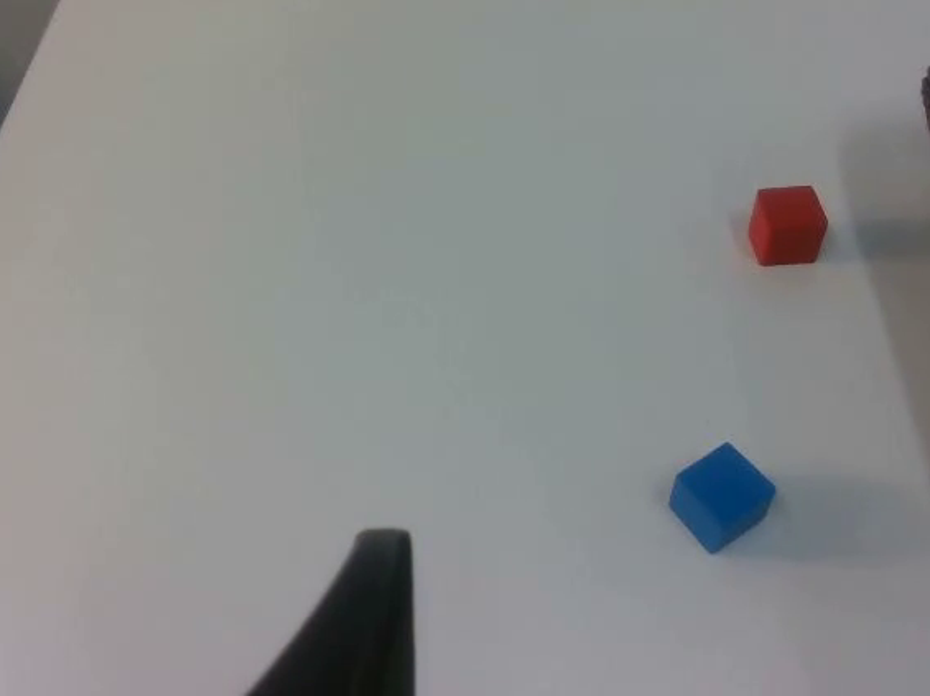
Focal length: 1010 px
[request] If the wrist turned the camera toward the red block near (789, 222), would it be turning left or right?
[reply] right
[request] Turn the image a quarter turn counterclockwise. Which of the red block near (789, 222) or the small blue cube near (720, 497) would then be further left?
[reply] the red block
